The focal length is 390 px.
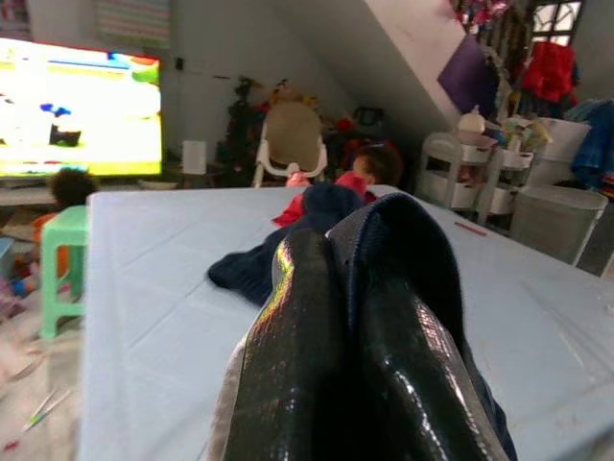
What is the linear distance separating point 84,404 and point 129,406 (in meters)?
0.03

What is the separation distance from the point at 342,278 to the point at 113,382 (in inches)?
12.33

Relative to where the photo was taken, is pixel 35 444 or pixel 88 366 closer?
pixel 88 366

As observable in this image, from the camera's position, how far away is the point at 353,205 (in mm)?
516

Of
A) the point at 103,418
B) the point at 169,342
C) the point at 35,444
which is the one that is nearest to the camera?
the point at 103,418

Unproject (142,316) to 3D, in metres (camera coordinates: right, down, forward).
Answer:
(-0.173, 0.088, 0.399)

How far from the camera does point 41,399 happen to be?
1.15 metres

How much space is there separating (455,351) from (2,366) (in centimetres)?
161.0

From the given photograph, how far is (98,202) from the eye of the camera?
714 millimetres

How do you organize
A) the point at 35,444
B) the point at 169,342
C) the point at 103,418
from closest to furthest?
the point at 103,418
the point at 169,342
the point at 35,444

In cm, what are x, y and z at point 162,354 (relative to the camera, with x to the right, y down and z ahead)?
(-13.4, 11.2, 35.0)

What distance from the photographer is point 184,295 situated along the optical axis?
0.44 m

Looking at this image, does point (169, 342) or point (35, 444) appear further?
point (35, 444)

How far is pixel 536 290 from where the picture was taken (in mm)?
577

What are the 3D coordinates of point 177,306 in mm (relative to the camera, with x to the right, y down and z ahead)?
(-145, 82, 422)

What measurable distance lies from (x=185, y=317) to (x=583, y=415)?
38.2 centimetres

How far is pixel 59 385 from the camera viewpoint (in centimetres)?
119.9

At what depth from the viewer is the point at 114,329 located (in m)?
0.37

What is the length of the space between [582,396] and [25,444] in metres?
1.25

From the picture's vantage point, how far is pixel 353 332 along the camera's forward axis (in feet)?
0.20

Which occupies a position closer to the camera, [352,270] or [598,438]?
[352,270]

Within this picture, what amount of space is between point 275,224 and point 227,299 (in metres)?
0.31

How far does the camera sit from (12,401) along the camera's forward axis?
112.6 centimetres
